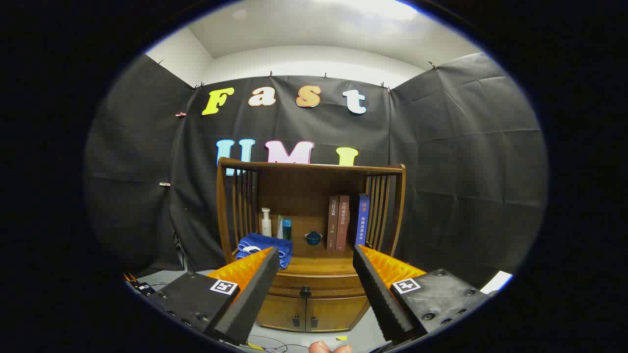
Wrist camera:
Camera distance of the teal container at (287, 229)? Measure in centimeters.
Looks like 64.0 centimetres.

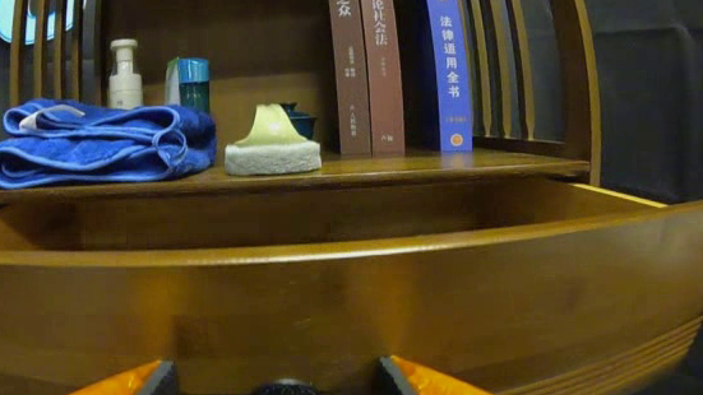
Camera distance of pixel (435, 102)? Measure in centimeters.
Looks like 46.6 centimetres.

